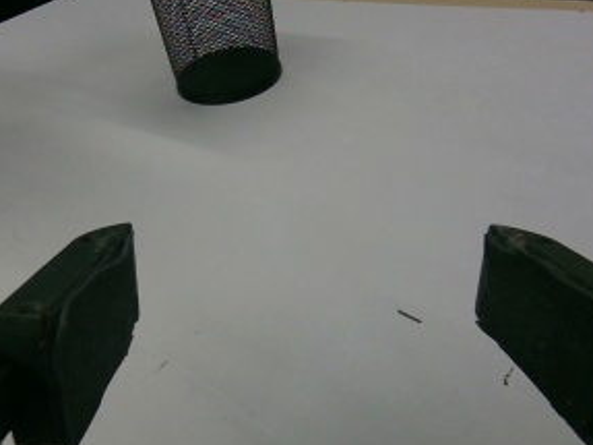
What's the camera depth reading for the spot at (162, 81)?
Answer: 0.36 metres
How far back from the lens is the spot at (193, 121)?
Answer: 0.31 metres
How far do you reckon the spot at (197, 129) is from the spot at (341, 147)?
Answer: 0.10 metres
